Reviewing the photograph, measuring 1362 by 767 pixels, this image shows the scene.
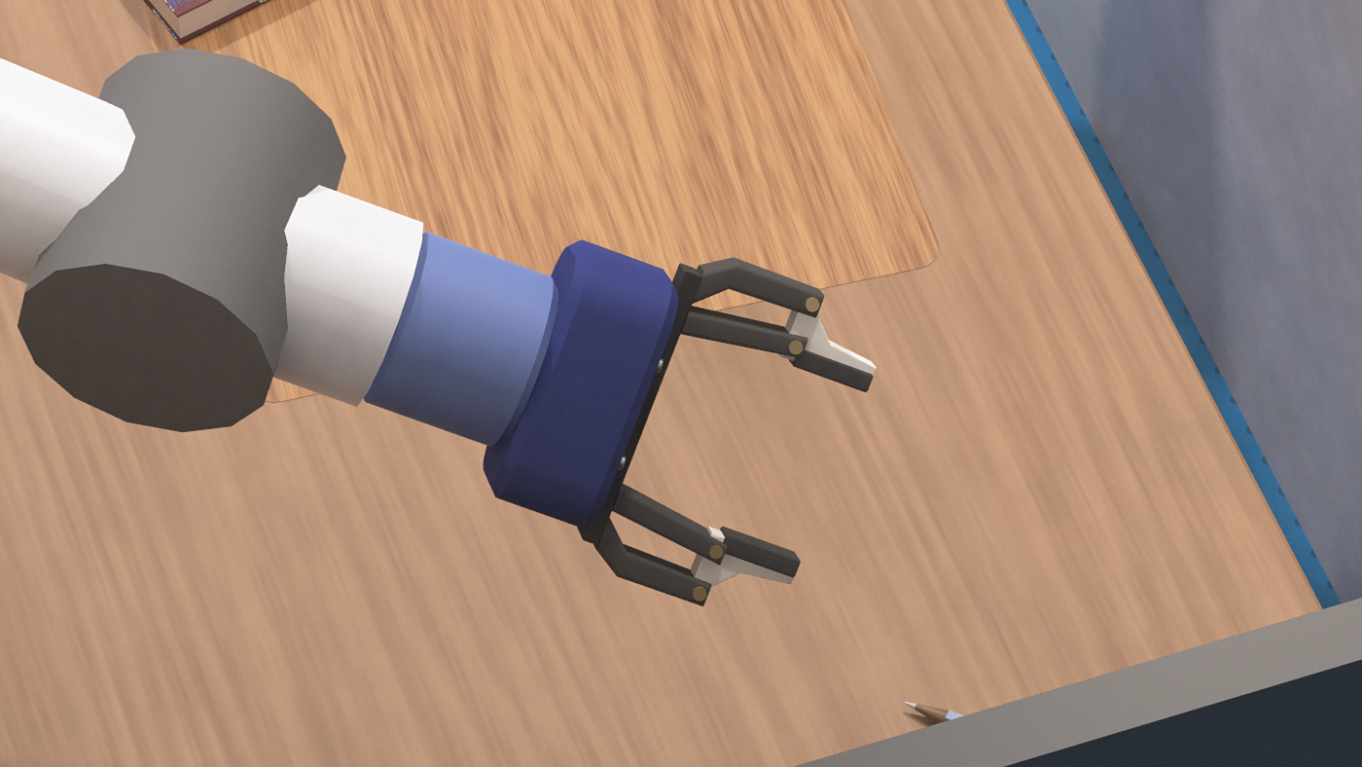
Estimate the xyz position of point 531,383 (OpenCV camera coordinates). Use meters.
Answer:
(-0.048, 0.000, 1.779)

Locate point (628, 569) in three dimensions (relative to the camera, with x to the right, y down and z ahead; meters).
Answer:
(-0.017, 0.061, 1.815)

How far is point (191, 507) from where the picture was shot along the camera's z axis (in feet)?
6.58

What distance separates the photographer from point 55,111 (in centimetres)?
175.7

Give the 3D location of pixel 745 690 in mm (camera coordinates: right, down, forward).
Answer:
(23, 108, 1961)

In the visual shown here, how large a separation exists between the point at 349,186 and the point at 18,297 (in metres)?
0.13

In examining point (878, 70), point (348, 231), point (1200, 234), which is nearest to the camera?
point (348, 231)

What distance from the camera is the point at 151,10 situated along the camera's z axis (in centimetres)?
215.0

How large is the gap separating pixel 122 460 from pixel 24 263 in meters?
0.27

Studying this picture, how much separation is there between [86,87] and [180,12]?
0.151ft

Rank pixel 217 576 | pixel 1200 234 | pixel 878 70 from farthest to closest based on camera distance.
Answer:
pixel 1200 234, pixel 878 70, pixel 217 576

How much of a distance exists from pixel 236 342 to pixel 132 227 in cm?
4.9

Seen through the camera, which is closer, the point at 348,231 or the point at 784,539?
the point at 348,231

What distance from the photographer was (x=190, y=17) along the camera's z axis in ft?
7.00

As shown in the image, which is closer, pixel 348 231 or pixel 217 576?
pixel 348 231

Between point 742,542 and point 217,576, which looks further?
point 217,576

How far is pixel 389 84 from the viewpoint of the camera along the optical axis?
212.8 cm

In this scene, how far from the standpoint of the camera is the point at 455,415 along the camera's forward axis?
70.26 inches

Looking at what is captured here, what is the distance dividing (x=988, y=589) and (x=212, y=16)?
0.39m

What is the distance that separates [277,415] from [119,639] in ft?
0.37

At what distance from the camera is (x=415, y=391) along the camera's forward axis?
1779 mm

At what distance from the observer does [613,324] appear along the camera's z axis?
177.8 cm

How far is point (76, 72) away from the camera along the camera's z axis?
6.990ft
